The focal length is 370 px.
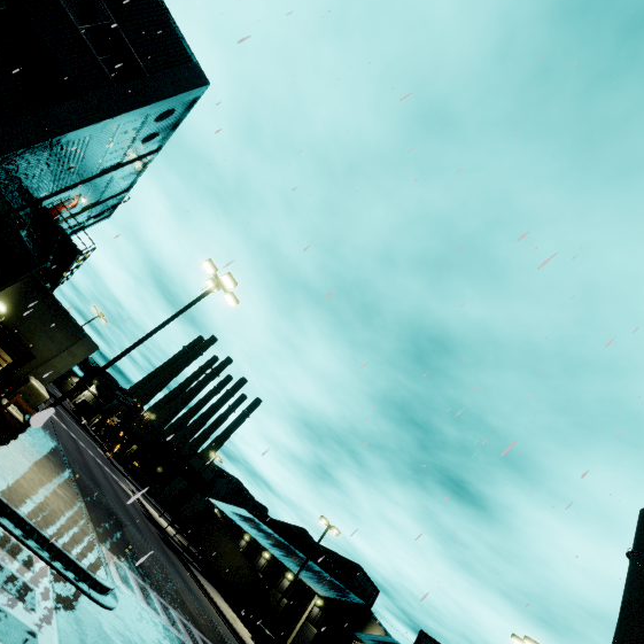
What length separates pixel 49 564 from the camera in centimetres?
861

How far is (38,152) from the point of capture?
1306cm

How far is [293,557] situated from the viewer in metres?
40.1

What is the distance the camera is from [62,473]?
16723mm

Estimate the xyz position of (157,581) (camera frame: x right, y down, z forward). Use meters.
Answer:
(-7.92, 12.36, 17.54)

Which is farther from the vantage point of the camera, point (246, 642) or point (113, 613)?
point (246, 642)

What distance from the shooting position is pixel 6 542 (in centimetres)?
772

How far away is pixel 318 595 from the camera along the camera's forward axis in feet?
105

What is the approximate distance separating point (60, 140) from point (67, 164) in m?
3.96

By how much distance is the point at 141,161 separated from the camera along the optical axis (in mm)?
22578

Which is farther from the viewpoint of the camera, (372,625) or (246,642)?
(372,625)

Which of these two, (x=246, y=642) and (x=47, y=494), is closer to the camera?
(x=47, y=494)

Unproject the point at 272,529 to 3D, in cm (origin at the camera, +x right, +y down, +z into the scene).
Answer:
(-663, 2692, 4827)

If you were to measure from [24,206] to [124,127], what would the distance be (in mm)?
7070

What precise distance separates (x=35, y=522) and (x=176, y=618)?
9373 mm

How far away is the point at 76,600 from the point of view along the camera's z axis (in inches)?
332

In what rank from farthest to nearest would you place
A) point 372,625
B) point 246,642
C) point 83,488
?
1. point 372,625
2. point 246,642
3. point 83,488

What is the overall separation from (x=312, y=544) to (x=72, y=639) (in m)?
41.8

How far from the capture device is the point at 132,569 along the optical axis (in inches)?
596

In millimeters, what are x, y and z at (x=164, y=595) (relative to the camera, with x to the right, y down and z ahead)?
(-7124, 12220, 16494)

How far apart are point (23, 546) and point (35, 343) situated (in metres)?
13.8

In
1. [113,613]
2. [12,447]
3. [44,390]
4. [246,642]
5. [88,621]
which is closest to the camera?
[88,621]

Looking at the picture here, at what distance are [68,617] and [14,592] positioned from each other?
1.60 metres
